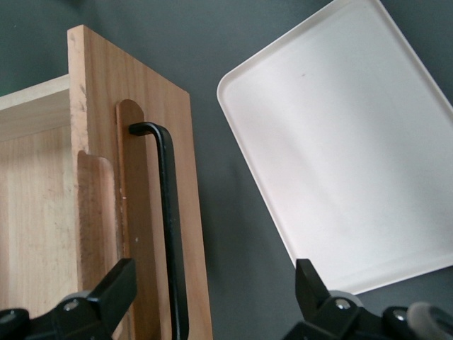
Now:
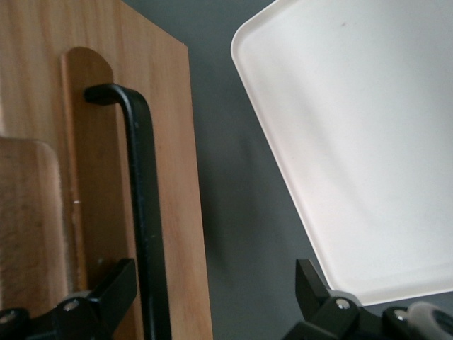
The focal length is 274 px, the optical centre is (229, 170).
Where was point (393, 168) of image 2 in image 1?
[348, 184]
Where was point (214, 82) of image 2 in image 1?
[203, 119]
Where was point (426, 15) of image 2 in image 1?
[360, 70]
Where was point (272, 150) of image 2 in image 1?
[253, 173]
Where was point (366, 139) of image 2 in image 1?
[325, 162]
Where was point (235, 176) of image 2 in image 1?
[223, 196]
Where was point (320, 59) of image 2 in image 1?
[287, 100]
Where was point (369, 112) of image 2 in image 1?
[326, 140]
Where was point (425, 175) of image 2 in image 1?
[372, 188]
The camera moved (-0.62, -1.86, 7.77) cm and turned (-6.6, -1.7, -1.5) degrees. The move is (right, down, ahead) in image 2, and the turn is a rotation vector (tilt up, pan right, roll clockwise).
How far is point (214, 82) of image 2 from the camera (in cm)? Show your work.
Match in image 1: (203, 119)
Lens distortion: small
Without the rotation = (203, 119) rotated by (6.6, 1.7, 1.5) degrees = (212, 85)
Disparity in y = 85 - 82 = 3 px, too small to triangulate
Depth by eye ≈ 40.6 cm
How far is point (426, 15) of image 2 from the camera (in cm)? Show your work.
Match in image 1: (360, 70)
Lens distortion: small
Without the rotation = (360, 70) rotated by (6.6, 1.7, 1.5) degrees = (380, 34)
Disparity in x = 380 - 426 = -46 px
Pixels from centre = 380 - 229 = 151 px
Depth = (focal length × move right - pixels from centre × move ahead) / disparity = (274 × (-0.62) - 151 × 7.77) / (-46) = (-169.88 - 1173.27) / (-46) = -1343.15 / (-46) = 29.2 cm
